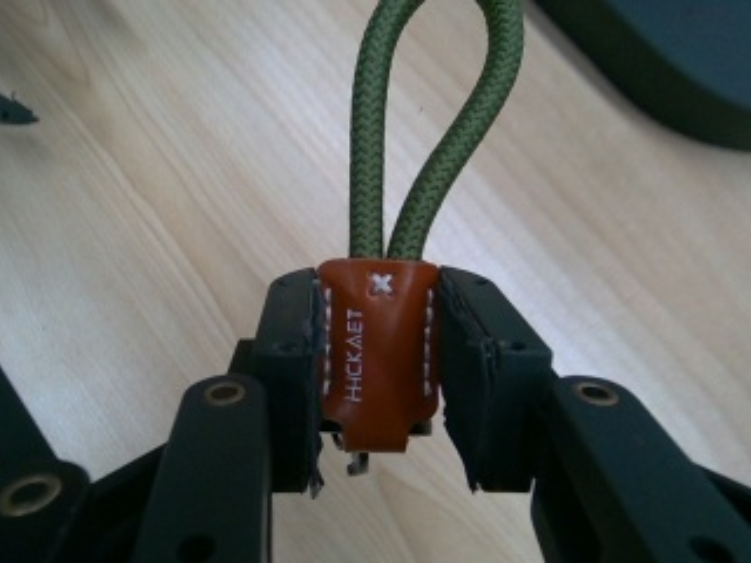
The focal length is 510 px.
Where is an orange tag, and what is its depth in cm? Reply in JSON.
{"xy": [379, 369], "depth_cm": 8.4}
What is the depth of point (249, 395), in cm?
6.9
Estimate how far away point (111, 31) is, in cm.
23.9
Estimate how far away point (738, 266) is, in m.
0.207
